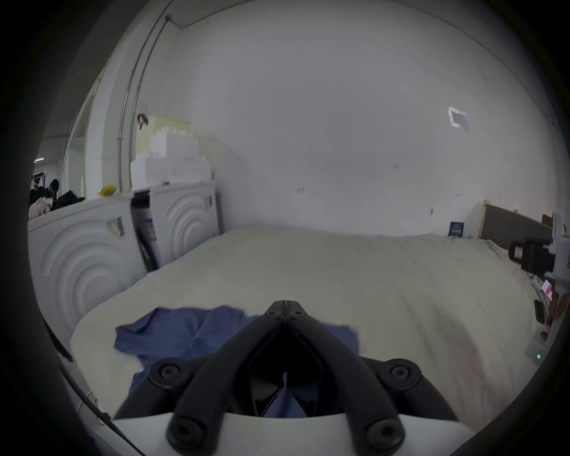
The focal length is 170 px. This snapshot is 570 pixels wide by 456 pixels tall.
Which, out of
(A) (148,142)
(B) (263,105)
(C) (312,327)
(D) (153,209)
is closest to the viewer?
(C) (312,327)

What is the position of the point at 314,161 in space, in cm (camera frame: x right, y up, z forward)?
(18.7, 43.1, 102.5)

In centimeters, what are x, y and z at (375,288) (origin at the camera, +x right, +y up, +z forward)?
(28.3, -18.8, 46.0)

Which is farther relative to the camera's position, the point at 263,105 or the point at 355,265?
the point at 263,105

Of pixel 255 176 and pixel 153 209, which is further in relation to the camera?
pixel 255 176

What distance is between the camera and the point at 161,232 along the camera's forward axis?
26.04 inches

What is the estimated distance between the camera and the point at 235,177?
1.168m

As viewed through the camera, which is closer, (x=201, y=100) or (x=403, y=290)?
(x=403, y=290)

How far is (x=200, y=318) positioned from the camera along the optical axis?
34.5 centimetres

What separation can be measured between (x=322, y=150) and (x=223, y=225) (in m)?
0.928

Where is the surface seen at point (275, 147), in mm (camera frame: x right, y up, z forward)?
(-66, 549, 1049)

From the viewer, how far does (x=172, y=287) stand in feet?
1.467

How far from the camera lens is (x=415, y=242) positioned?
0.806 metres

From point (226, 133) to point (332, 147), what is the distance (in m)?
0.778

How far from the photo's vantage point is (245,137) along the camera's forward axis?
1070 millimetres

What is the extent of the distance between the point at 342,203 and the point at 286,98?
0.823 meters

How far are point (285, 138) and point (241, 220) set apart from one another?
670 millimetres

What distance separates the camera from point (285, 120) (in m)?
0.982

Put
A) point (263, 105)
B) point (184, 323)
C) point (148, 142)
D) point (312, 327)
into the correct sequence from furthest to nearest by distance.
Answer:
point (263, 105)
point (148, 142)
point (184, 323)
point (312, 327)

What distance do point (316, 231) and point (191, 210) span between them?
0.760 meters

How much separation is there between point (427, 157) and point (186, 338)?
4.952ft

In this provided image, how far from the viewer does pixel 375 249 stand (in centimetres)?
75.5

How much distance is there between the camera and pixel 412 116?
77.1 cm
